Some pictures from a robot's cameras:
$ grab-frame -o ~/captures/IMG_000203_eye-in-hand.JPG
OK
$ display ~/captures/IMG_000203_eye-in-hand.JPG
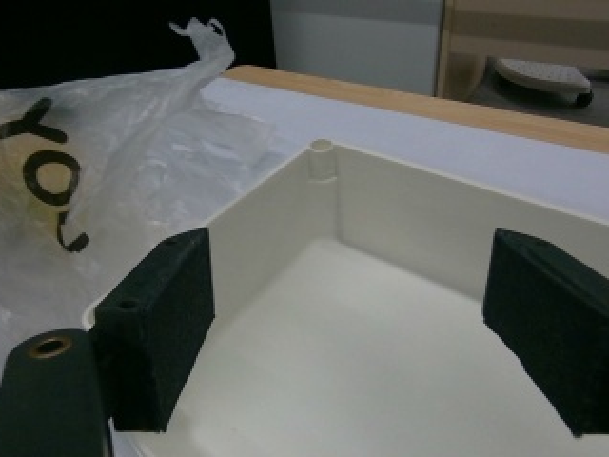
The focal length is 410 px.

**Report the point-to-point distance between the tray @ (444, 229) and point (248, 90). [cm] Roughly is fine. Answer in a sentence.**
The segment joining the tray @ (444, 229) and point (248, 90) has a length of 41 cm.

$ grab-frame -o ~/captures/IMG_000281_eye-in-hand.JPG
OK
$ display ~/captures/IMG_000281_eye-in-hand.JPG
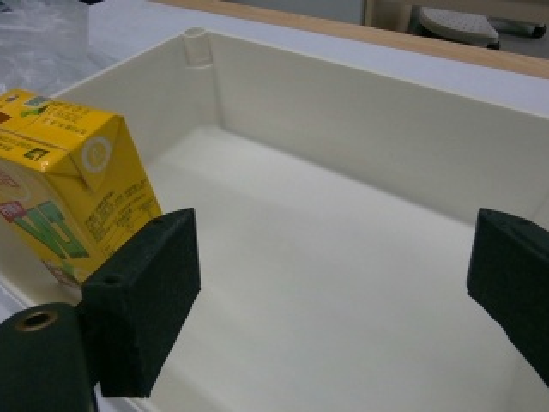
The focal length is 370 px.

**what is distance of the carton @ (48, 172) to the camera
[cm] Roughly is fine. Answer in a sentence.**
Along the camera's viewing axis, the carton @ (48, 172) is 14 cm out.

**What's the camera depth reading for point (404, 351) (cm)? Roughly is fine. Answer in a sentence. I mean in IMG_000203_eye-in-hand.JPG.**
Point (404, 351) is at a depth of 25 cm.

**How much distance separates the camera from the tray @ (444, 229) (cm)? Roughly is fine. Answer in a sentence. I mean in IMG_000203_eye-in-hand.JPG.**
The range from the camera to the tray @ (444, 229) is 26 cm.

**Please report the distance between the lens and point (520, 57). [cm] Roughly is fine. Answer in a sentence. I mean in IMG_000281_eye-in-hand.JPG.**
From the lens, point (520, 57) is about 42 cm away.

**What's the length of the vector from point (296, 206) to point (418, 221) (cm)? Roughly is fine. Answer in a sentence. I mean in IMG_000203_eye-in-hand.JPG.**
The estimated distance from point (418, 221) to point (296, 206) is 8 cm.

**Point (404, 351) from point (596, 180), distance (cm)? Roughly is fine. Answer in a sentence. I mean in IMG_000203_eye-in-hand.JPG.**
A straight line from point (404, 351) to point (596, 180) would be 25 cm long.

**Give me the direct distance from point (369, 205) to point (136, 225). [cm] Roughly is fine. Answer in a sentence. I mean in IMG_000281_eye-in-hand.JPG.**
The real-world distance between point (369, 205) and point (136, 225) is approximately 15 cm.

